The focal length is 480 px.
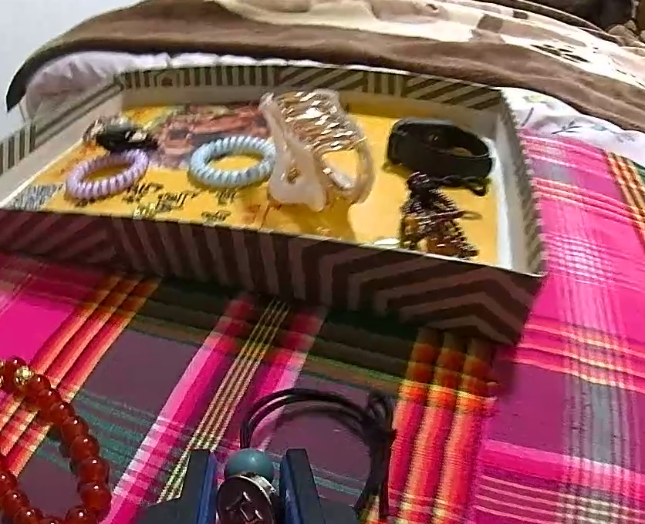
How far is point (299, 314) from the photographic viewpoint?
0.19 m

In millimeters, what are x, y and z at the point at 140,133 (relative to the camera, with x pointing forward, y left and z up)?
(295, 117, 90)

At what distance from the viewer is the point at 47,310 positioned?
19.0 cm

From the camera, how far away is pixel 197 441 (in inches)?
5.54

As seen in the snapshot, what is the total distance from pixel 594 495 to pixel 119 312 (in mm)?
198

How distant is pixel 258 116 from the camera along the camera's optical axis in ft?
1.14

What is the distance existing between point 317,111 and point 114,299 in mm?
132

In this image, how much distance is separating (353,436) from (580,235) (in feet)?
0.60

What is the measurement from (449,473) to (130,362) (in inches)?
4.80

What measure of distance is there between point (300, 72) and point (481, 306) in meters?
0.27

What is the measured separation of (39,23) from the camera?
1.29 meters

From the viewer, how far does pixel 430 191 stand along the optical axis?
9.05 inches

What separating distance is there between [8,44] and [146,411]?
161.3 centimetres

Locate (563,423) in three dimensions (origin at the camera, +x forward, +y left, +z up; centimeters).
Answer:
(14.8, -8.9, -5.3)

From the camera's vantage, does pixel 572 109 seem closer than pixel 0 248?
No

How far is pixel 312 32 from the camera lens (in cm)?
79.0

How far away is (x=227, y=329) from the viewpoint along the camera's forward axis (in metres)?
0.18

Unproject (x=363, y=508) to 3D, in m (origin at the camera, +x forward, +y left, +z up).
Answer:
(0.124, -0.014, -0.070)

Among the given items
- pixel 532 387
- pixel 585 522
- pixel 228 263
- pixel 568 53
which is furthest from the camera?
pixel 568 53

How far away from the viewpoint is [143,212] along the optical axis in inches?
9.59

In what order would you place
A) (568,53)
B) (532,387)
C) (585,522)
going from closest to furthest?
(585,522), (532,387), (568,53)

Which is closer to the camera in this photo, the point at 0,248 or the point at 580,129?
the point at 0,248

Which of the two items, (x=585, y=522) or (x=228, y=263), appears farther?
(x=228, y=263)
